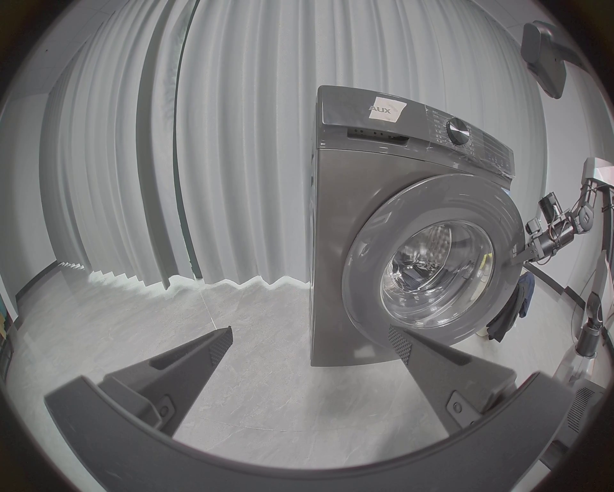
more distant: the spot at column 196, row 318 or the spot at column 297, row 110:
The spot at column 196, row 318.
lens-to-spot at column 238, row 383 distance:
47.8 centimetres.
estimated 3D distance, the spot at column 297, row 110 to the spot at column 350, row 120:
58.8 centimetres.
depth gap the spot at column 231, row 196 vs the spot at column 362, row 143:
54.0 centimetres.
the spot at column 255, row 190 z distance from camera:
78.9 centimetres.
